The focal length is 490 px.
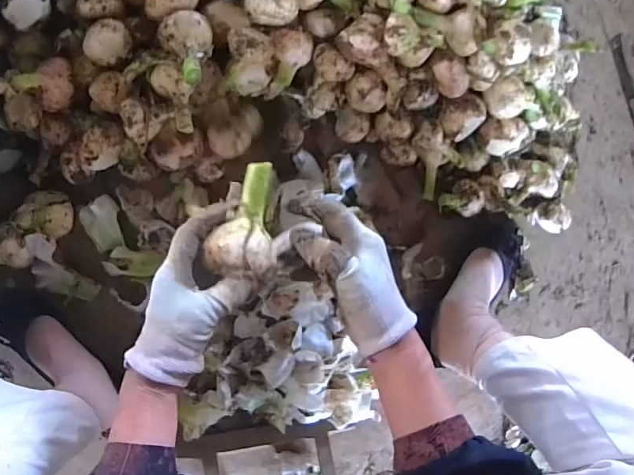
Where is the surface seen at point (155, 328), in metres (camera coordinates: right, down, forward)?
(-0.126, 0.072, 0.367)

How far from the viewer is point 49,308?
596 millimetres

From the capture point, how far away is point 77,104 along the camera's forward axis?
0.529 meters

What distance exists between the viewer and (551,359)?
0.501m

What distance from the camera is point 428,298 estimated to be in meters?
0.678

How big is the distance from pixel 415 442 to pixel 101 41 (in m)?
0.512

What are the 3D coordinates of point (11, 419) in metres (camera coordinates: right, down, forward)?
(-0.303, 0.186, 0.401)

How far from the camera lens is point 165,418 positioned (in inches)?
14.16

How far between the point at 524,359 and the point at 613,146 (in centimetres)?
50.2

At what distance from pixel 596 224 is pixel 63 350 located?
846 mm

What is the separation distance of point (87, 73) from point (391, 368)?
46.4 cm

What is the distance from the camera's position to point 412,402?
1.259 feet

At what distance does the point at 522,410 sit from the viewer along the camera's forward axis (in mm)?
484

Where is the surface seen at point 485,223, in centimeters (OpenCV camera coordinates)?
(24.3, -2.1, 67.7)

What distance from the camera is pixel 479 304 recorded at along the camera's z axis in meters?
0.621

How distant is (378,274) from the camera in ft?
1.269

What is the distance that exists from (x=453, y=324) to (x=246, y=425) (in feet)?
1.023
